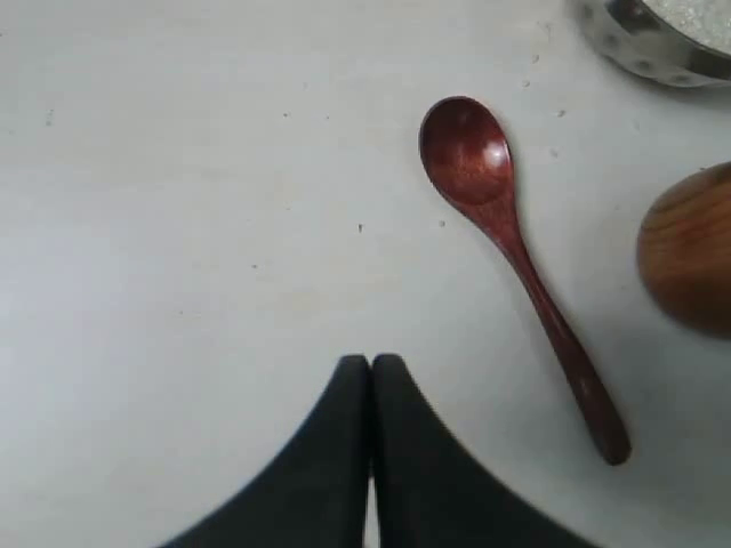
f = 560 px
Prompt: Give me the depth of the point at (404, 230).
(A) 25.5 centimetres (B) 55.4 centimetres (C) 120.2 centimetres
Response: (A) 25.5 centimetres

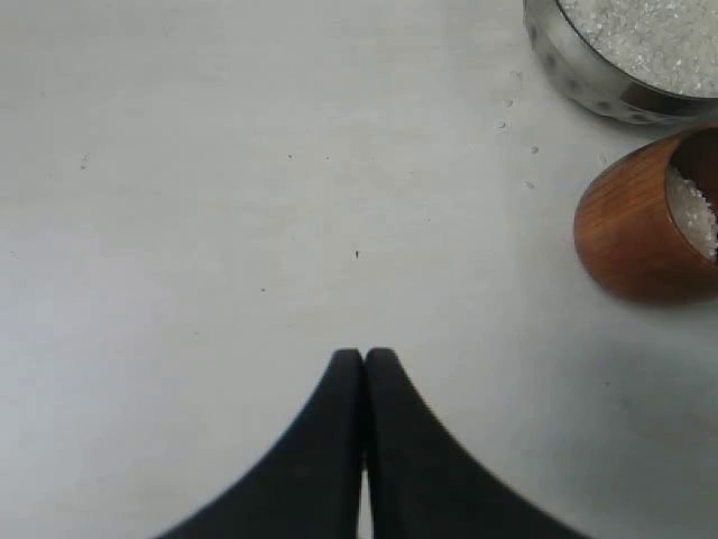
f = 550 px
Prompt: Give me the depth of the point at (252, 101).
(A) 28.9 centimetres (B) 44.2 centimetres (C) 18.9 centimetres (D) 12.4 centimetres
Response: (A) 28.9 centimetres

